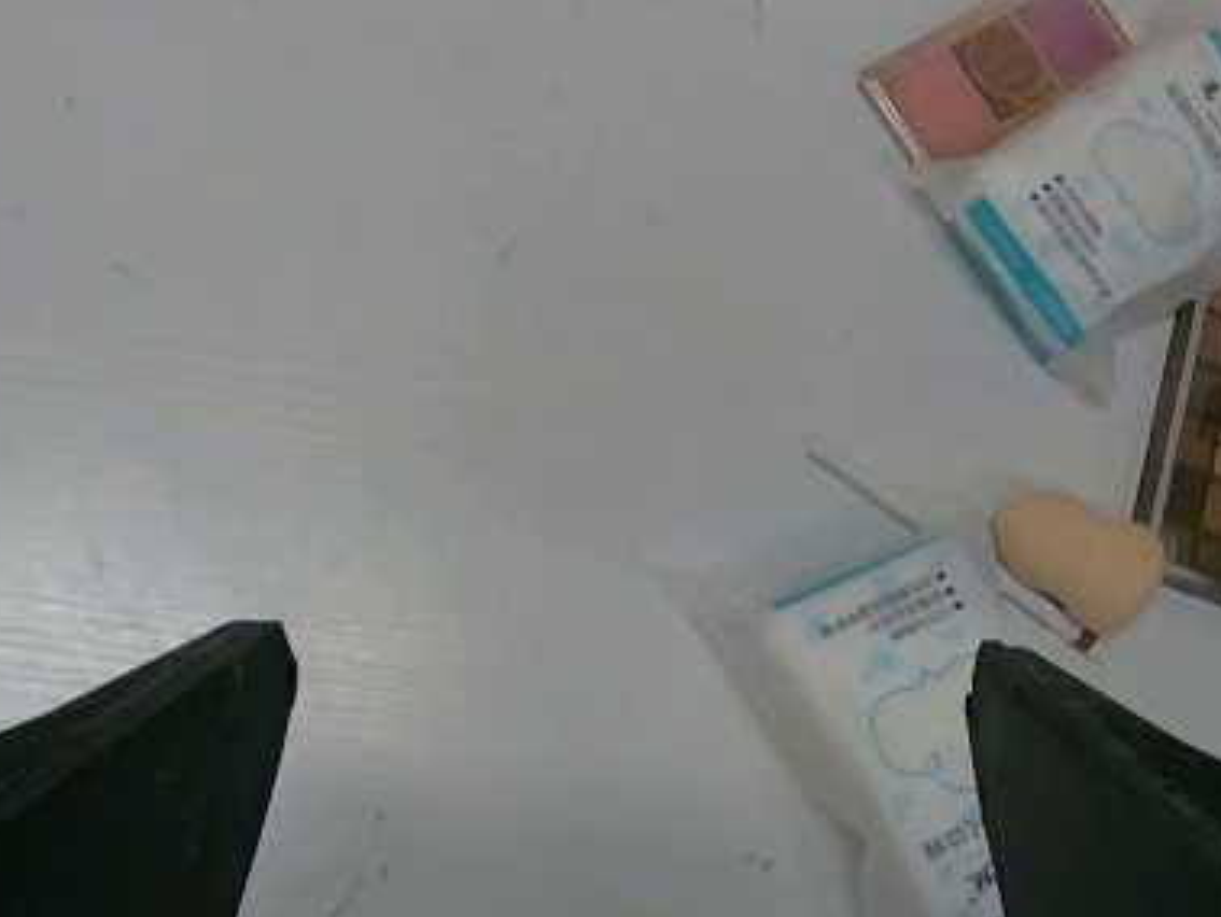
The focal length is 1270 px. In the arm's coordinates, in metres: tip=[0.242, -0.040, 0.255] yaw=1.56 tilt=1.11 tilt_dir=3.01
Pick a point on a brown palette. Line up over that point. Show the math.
Brown palette: pixel (1212, 476)
Where the gripper would land: (449, 745)
Gap right in the image ≈ 0.267 m
Gap up in the image ≈ 0.101 m
Image right, in the arm's axes = (cos(yaw), sin(yaw)) = (cos(1.56), sin(1.56)) = (0.011, 1.000)
Image up, in the arm's axes = (-sin(yaw), cos(yaw)) = (-1.000, 0.011)
Move = gap right × image right + gap up × image up = 0.267 × (0.011, 1.000) + 0.101 × (-1.000, 0.011) = (-0.098, 0.268) m
Goal = tip + move = (0.242, -0.040) + (-0.098, 0.268) = (0.144, 0.228) m
Distance to move = √((-0.098)² + 0.268²) = 0.285 m
Lined up before the move (within 0.02 m)? 0.285 ≥ 0.02, so no
